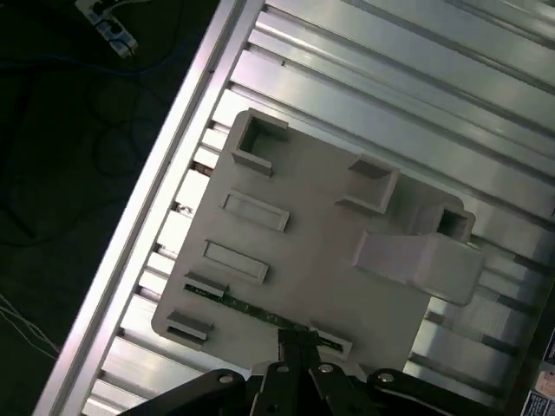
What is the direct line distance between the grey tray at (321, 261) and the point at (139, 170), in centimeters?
Estimated: 97.4 centimeters.

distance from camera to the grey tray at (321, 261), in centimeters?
Roughly 29.7 centimeters.

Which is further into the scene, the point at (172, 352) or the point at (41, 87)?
The farther one is the point at (41, 87).

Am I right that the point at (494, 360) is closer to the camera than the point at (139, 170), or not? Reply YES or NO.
YES

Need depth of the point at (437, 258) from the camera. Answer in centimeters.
Looks like 16.1 centimeters.

